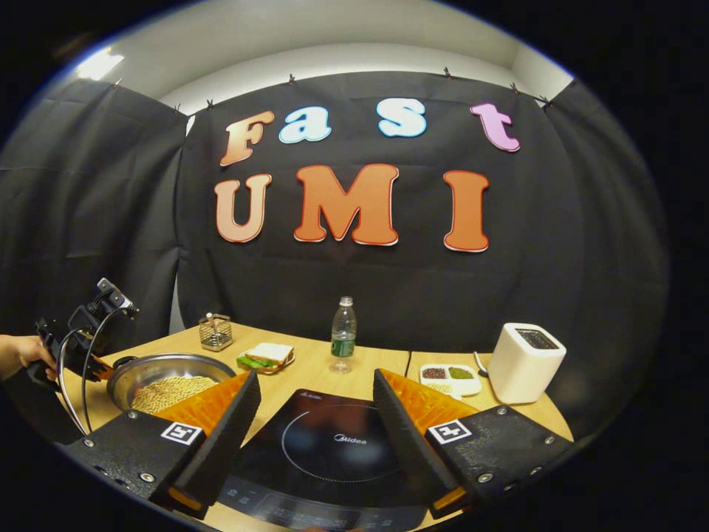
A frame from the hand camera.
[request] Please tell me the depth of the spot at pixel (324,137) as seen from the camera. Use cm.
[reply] 66.9 centimetres
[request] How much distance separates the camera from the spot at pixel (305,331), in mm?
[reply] 831 millimetres
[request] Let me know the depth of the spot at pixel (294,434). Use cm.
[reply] 25.7 centimetres
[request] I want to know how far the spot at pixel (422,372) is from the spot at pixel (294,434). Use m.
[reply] 0.386 metres
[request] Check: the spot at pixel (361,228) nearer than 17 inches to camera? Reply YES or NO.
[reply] NO
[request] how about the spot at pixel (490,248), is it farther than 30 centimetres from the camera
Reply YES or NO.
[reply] YES
